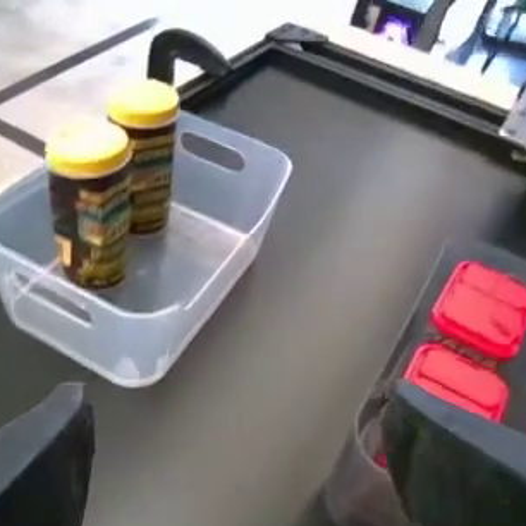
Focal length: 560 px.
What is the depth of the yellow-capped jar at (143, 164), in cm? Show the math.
Actual size ≈ 11.0 cm
Opposite edges: (143, 81), (143, 232)
Size in pixels = 232 - 81 = 151 px
Depth = focal length * actual size / size in pixels = 560 * 11.0 / 151 = 40.8 cm
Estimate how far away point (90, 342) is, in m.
0.334
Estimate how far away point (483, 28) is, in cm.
229.1
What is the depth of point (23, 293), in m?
0.336
